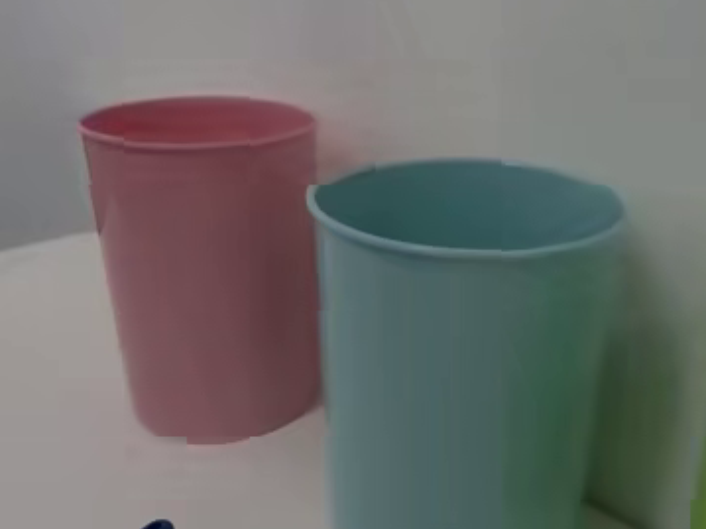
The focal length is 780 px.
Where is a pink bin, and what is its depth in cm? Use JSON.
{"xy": [209, 256], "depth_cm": 51.3}
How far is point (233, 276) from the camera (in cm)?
52.4
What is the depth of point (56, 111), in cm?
98.3
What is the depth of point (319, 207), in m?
0.396
